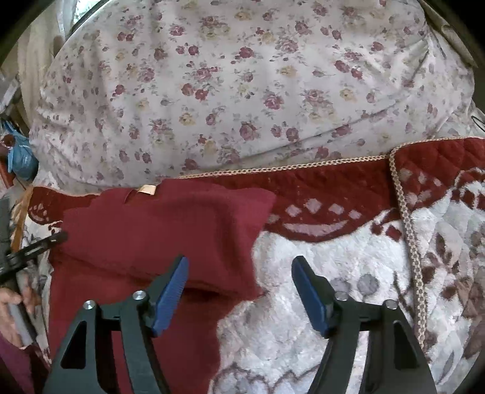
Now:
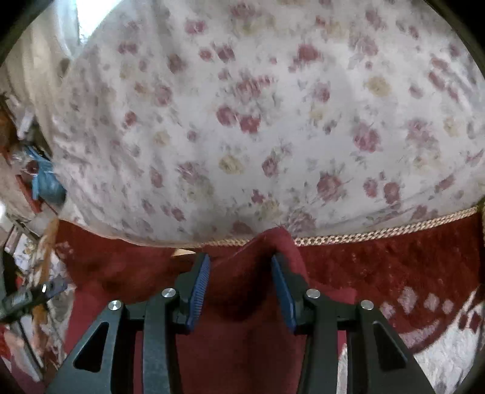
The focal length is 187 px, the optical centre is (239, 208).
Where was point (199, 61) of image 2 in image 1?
[175, 54]
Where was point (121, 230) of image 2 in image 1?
[94, 183]
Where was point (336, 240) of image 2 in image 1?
[257, 170]
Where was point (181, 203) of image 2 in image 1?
[150, 148]
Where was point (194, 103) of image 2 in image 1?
[168, 81]
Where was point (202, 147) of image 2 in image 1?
[170, 109]
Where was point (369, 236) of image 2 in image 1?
[281, 168]
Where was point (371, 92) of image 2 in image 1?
[282, 75]
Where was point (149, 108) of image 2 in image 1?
[136, 83]
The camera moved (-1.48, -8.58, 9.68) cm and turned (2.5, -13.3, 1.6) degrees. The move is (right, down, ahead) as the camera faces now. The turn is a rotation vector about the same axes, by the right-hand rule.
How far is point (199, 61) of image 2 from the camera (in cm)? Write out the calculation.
In image 1: (175, 54)
Lens distortion: too large to triangulate
Depth by eye ≈ 16.6 cm
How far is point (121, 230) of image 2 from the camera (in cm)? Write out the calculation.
In image 1: (94, 183)
Lens distortion: too large to triangulate
Depth by eye ≈ 35.9 cm
